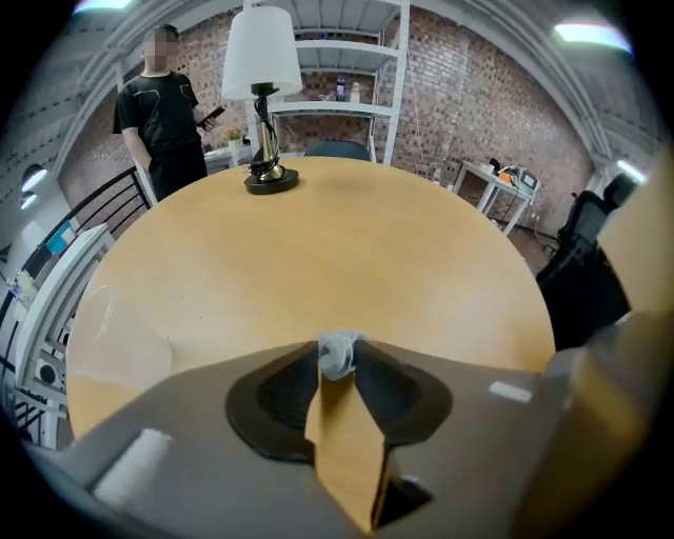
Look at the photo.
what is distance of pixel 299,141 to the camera About 140.4 cm.
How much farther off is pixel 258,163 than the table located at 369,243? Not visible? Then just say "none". About 7.5 cm.
